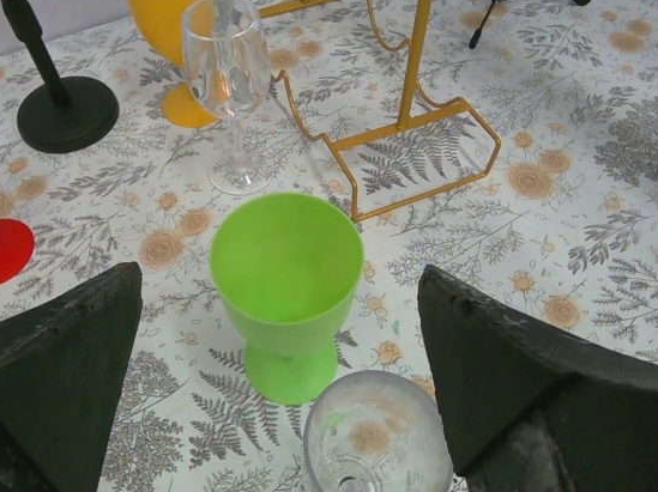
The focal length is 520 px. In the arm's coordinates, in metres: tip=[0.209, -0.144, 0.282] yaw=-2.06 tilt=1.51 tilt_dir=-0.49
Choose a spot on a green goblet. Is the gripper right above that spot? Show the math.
Green goblet: pixel (285, 249)
Spot straight below the gripper: (288, 461)
Error right in the picture ≈ 0.000 m
Error up in the picture ≈ 0.106 m
Picture right, in the arm's axes = (cos(yaw), sin(yaw)) = (cos(-2.06), sin(-2.06)) = (-0.470, -0.883)
Picture up, in the arm's axes = (-sin(yaw), cos(yaw)) = (0.883, -0.470)
Move = error right × picture right + error up × picture up = 0.000 × (-0.470, -0.883) + 0.106 × (0.883, -0.470) = (0.094, -0.050) m
Goal = tip + move = (0.209, -0.144) + (0.094, -0.050) = (0.303, -0.194) m
Length of the move = √(0.094² + (-0.050)²) = 0.106 m
Lined up (within 0.02 m)? 0.106 ≥ 0.02, so no
